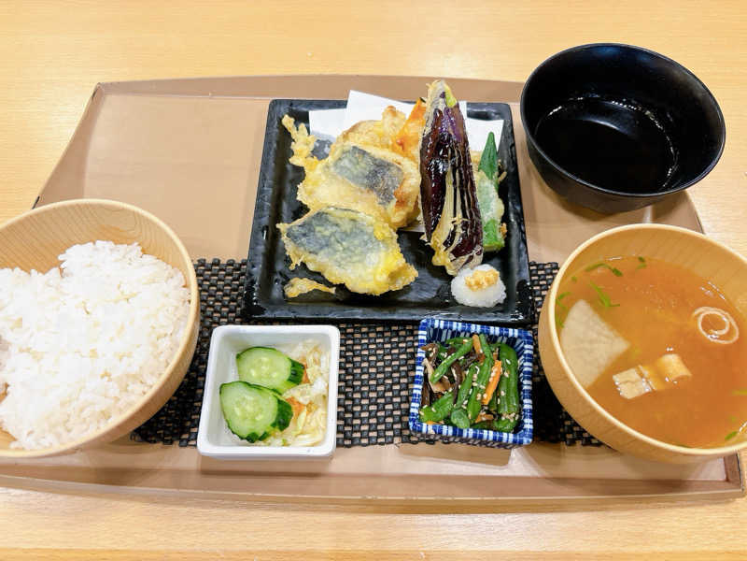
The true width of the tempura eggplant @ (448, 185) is 1.5 in.
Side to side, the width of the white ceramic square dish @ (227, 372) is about 3.6 in.
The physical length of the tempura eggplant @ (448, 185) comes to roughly 5.2 in.
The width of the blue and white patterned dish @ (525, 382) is 3.4 in.
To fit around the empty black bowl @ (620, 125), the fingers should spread 4.8 in.
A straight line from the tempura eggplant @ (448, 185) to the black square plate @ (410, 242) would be 2.0 in long.
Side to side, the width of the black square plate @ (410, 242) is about 7.6 in.
